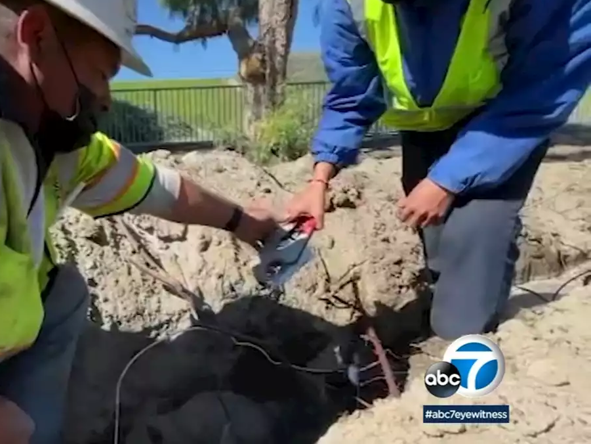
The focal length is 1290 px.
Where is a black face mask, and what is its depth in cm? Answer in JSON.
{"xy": [69, 126], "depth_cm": 229.3}
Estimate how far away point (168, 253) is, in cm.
318.1
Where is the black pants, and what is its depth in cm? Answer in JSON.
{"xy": [468, 239], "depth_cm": 275.5}
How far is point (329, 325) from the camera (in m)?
3.06
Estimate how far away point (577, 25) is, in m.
2.40
